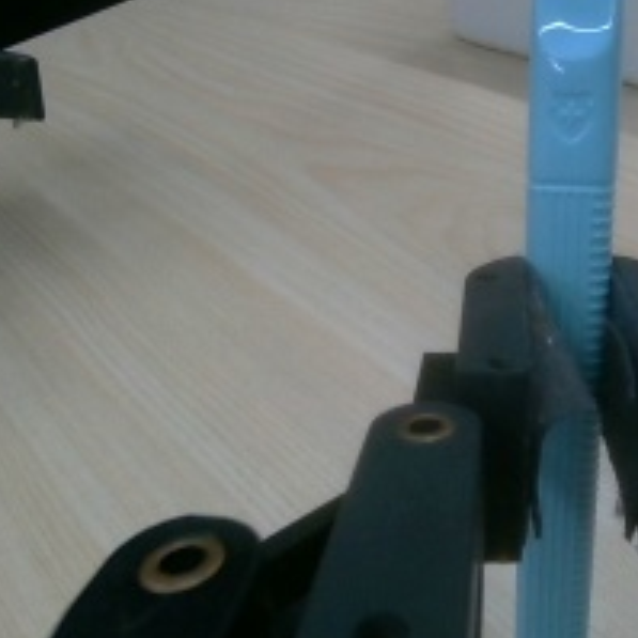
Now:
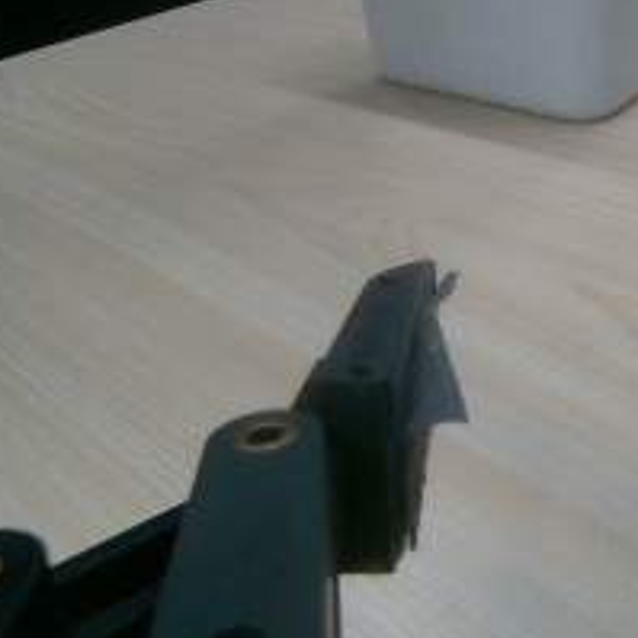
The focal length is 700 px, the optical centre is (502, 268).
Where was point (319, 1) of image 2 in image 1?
out of view
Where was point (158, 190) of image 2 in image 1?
[236, 171]
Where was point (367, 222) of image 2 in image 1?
[440, 213]
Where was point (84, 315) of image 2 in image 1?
[171, 313]
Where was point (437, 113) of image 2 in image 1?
[513, 80]
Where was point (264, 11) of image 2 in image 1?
out of view
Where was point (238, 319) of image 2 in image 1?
[315, 322]
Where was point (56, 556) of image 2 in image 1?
hidden
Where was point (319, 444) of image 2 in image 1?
on the gripper
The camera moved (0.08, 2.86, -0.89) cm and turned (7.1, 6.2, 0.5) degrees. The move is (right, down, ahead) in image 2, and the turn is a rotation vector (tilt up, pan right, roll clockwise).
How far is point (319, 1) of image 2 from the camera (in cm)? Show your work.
In image 1: out of view, so can't triangulate
Depth by eye ≈ 51.2 cm
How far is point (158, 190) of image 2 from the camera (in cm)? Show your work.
In image 1: (236, 171)
Lens distortion: small
Without the rotation = (236, 171) rotated by (-7.1, -6.2, -0.5) degrees = (148, 259)
Disparity in y = 259 - 190 = 69 px
Pixels from centre = 259 - 268 = -9 px
Depth = (focal length × move down - pixels from centre × move ahead) / disparity = (700 × 2.86 - (-9) × (-0.89)) / 69 = (2002 - 8.01) / 69 = 1993.99 / 69 = 28.9 cm
